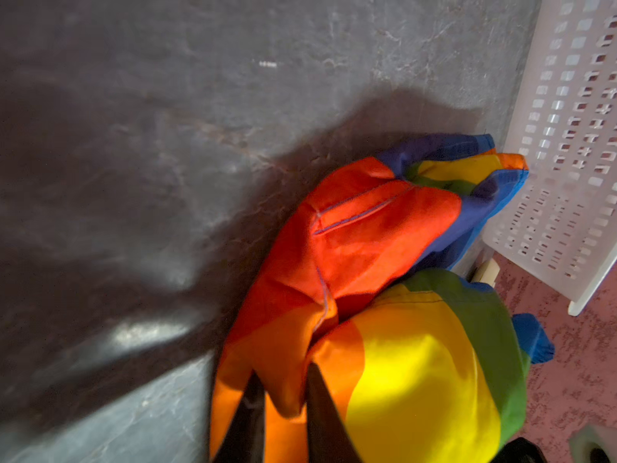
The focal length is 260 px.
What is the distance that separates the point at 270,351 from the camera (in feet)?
0.260

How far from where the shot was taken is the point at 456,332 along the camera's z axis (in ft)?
0.423

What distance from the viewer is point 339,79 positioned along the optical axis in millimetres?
98

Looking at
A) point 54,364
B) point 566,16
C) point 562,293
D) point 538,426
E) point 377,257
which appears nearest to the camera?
point 54,364

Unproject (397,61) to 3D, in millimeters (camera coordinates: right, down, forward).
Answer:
(39, -71, 120)

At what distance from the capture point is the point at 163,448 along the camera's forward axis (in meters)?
0.091

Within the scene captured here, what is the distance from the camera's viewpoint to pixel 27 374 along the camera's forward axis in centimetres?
5.6

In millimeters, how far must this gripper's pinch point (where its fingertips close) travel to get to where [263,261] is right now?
41

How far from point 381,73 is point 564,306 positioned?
62.8cm

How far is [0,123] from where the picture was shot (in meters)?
0.042

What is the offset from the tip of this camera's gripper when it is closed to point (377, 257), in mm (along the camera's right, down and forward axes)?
(34, -42, 4)

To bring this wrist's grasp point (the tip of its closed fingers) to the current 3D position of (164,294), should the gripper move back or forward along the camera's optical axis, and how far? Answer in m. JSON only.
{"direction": "back", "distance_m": 0.020}

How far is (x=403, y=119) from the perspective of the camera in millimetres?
140

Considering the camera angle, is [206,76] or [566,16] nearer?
[206,76]

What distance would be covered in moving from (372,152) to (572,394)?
70.9cm

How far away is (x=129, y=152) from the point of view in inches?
2.26

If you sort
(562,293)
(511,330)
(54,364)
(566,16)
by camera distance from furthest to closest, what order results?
(562,293)
(566,16)
(511,330)
(54,364)

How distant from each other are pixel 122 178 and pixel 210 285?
4.1 centimetres

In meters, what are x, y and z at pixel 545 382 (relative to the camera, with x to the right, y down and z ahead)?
(0.474, 0.284, 0.571)

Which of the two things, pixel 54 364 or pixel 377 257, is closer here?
pixel 54 364

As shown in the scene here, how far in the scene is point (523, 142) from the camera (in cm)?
27.2

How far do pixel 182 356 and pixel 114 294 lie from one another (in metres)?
0.033

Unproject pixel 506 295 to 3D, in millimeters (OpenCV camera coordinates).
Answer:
(409, 125, 581)

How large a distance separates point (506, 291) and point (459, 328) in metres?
0.564

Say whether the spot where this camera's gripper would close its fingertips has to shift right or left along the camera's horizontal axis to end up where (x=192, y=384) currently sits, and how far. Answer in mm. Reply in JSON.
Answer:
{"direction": "left", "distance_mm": 34}

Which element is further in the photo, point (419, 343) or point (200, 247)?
point (419, 343)

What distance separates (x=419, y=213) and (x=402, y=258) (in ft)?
0.059
